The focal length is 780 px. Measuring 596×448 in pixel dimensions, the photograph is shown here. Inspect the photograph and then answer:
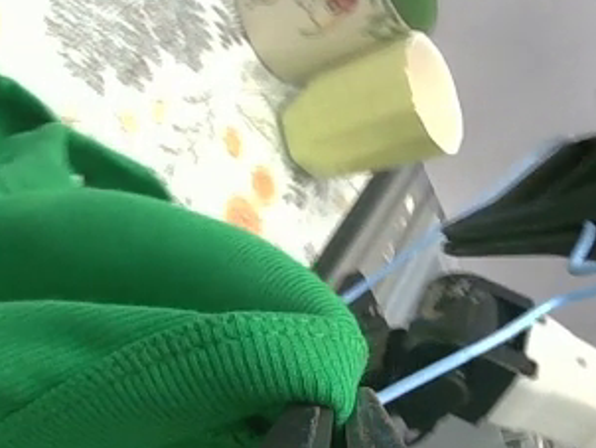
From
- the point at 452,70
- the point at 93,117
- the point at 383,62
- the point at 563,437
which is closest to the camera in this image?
the point at 93,117

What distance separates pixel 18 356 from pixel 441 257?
2.100 feet

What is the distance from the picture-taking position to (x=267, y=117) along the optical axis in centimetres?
56.7

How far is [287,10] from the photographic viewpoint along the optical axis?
1.793 ft

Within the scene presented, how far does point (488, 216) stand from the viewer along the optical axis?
1.009ft

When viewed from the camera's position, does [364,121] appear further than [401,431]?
Yes

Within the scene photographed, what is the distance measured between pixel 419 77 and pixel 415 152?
0.163 feet

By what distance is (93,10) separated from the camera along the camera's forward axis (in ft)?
1.465

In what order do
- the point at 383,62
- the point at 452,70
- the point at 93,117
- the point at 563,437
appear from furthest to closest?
1. the point at 452,70
2. the point at 383,62
3. the point at 563,437
4. the point at 93,117

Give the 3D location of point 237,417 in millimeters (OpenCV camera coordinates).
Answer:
(-11, 35, 137)

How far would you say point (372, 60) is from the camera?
0.533m

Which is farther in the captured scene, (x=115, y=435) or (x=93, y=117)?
(x=93, y=117)

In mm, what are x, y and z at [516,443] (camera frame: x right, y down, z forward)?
(243, 243, 830)

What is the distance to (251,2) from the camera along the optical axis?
55.9cm

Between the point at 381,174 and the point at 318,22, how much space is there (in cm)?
19.5

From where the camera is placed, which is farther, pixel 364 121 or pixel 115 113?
pixel 364 121

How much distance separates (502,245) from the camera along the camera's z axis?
0.305 metres

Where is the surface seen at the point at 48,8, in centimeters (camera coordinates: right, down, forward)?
(-12.8, -11.0, 41.9)

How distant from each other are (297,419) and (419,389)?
14.19 inches

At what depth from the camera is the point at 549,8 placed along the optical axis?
2.095 ft

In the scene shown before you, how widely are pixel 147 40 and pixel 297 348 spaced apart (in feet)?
1.254

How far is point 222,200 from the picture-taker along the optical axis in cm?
50.2

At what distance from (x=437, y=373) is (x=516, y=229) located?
170 millimetres
